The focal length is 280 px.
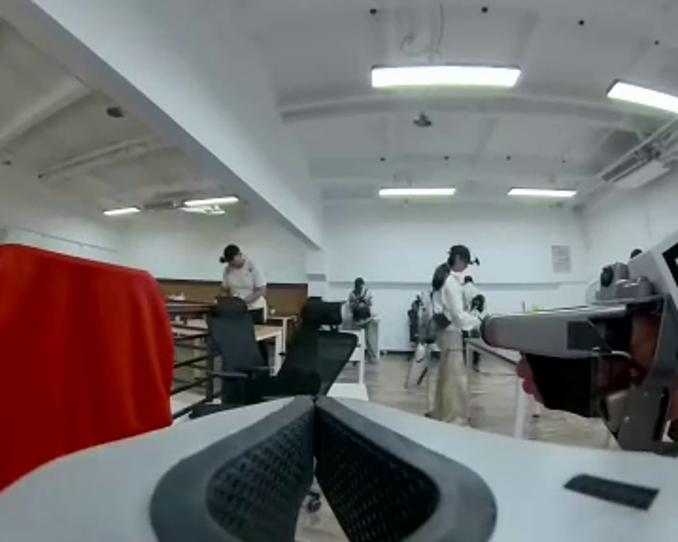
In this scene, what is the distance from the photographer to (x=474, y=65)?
1.94m

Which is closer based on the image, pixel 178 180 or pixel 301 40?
pixel 301 40

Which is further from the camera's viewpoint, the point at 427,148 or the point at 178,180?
the point at 178,180

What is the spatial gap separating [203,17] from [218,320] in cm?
258.4

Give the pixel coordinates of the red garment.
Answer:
[42,363]

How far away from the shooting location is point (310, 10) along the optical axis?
216.1 centimetres

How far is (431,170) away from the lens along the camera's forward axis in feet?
16.67

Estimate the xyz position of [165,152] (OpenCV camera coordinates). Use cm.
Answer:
(-309.6, -214.6, 430.1)

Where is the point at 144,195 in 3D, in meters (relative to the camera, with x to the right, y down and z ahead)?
(-4.680, -1.822, 5.806)

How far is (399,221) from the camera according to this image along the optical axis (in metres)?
5.97

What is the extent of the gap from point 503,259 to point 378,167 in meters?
3.14

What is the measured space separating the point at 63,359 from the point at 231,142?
2568mm

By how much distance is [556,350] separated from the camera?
178 millimetres

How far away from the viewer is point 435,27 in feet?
7.66

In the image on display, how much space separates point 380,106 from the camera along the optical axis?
3.44 metres

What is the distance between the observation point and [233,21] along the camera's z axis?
2137 millimetres

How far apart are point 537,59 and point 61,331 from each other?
4.37 metres

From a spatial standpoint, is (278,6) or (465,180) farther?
(465,180)
